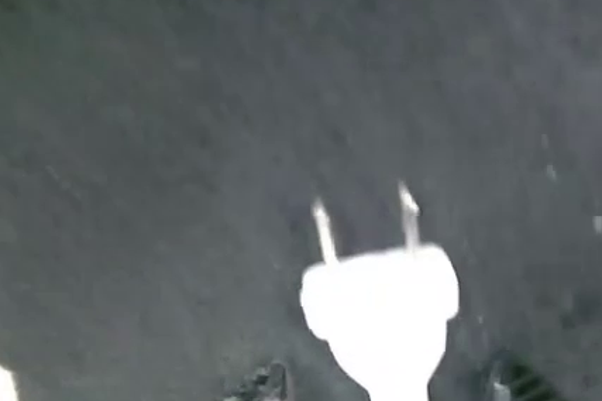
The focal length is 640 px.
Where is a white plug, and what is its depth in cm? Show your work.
Position in the image: (381, 307)
Edge pixels: (331, 347), (455, 276)
Apparent size = sqrt((455 - 331)**2 + (347 - 276)**2) = 143 px
True size ~ 2.6 cm
Depth = focal length * true size / apparent size = 640 * 2.6 / 143 = 11.6 cm
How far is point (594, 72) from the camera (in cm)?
9.5
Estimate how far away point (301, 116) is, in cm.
10.0
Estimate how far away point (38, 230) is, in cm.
11.2
